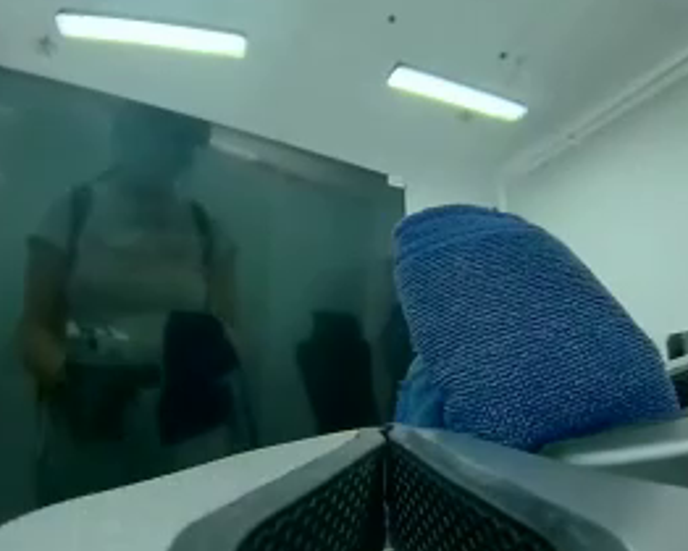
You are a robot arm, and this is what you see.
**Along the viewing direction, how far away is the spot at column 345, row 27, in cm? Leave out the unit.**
261.8

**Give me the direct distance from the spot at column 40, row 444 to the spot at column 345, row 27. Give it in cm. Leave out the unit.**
310.6

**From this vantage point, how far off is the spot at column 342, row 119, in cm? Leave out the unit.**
359.4

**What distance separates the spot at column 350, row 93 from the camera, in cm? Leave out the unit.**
329.1

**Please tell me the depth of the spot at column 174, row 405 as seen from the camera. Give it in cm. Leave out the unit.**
26.5

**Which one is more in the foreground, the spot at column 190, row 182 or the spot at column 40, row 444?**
spot at column 40, row 444

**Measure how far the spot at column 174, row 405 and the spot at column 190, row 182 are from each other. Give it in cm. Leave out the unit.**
16.4

